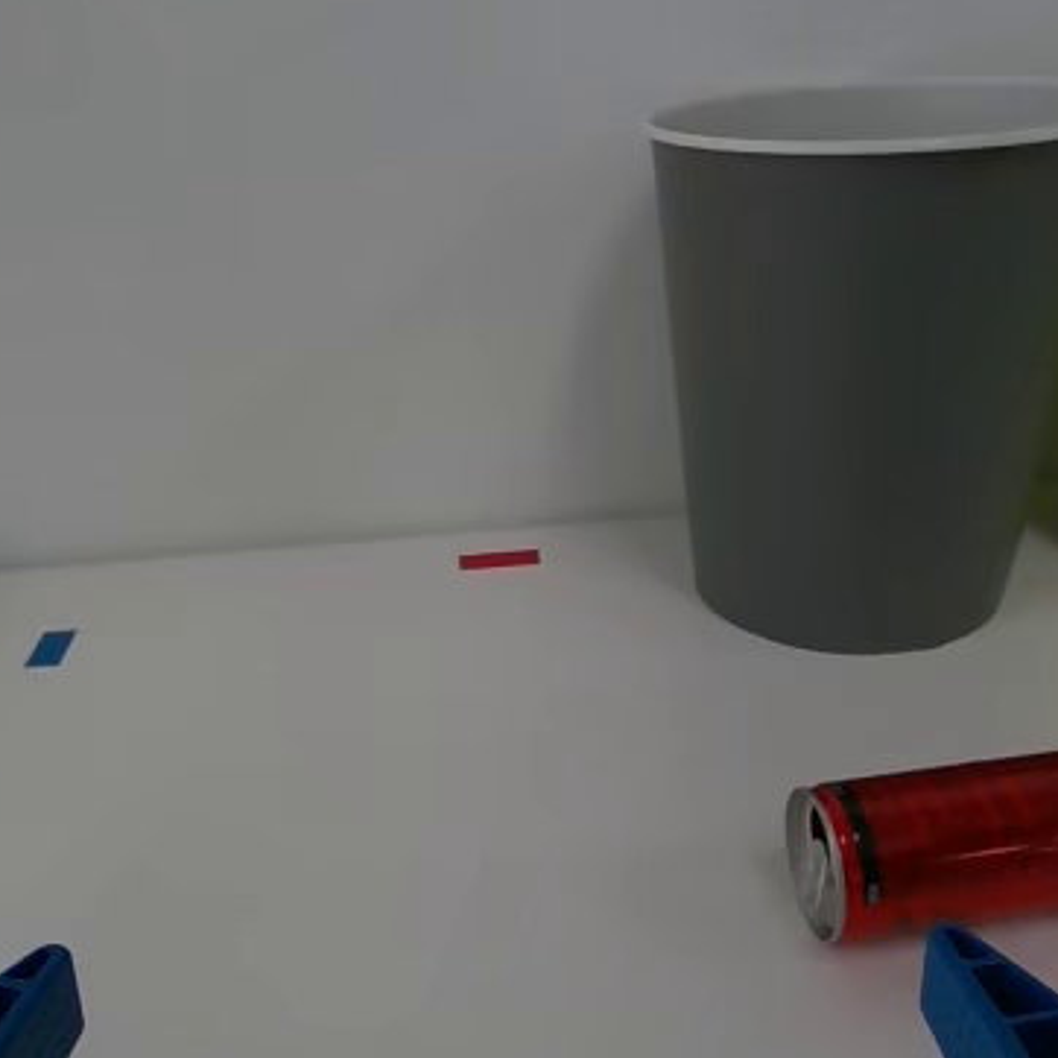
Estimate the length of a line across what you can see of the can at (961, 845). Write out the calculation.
Physical span ≈ 5.0 cm
Endpoints: (950, 767), (973, 920)
Apparent span = √((973 - 950)² + (920 - 767)²) = 155 px
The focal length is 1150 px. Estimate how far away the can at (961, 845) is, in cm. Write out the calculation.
Depth = focal length · physical span / apparent span = 1150 · 5.0 / 155 = 37.1 cm
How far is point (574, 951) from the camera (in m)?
0.39
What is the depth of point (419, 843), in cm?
44.4
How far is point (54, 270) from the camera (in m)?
0.61
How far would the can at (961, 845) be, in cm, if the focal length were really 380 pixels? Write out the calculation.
Depth = focal length · physical span / apparent span = 380 · 5.0 / 155 = 12.3 cm
